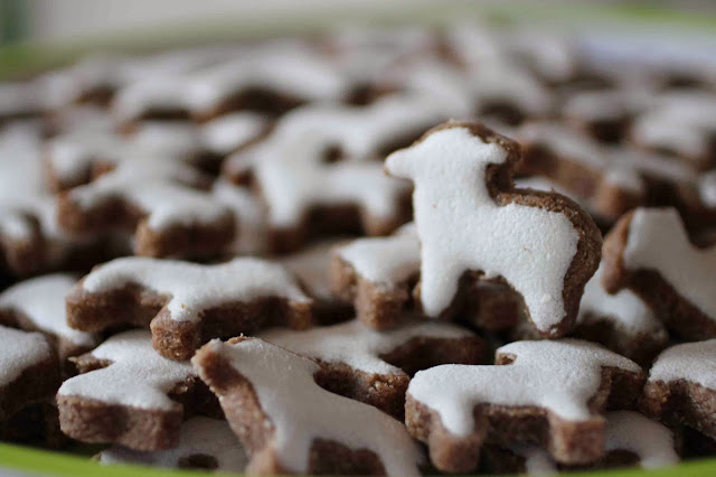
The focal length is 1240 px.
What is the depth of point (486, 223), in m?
0.22
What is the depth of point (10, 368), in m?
0.22
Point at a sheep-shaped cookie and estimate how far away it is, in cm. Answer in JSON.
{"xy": [493, 226], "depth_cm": 22.3}
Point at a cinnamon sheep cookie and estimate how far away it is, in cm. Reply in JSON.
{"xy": [187, 299], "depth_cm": 22.6}
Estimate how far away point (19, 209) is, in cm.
27.0
